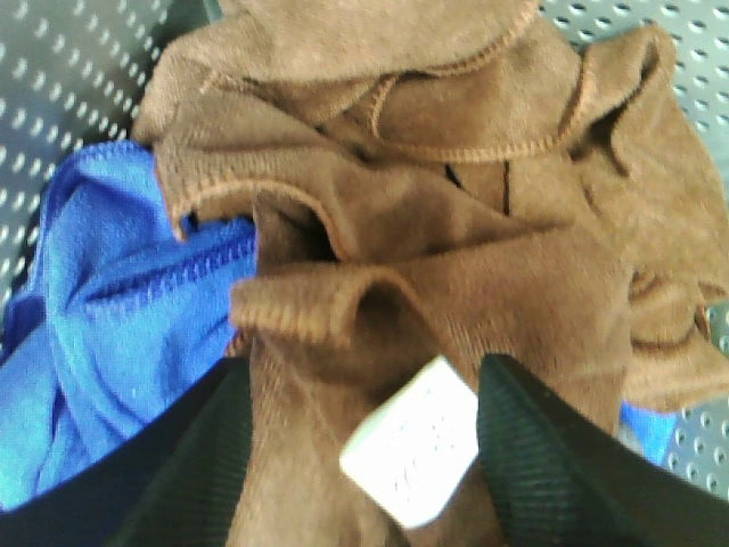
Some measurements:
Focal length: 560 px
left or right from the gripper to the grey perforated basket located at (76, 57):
Left
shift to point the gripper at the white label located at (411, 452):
13 mm to the right and 26 mm down
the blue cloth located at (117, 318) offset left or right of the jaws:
66 mm to the left
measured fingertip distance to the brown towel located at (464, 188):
110 mm
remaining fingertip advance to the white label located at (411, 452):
13 mm
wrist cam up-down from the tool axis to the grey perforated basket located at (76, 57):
67 mm up
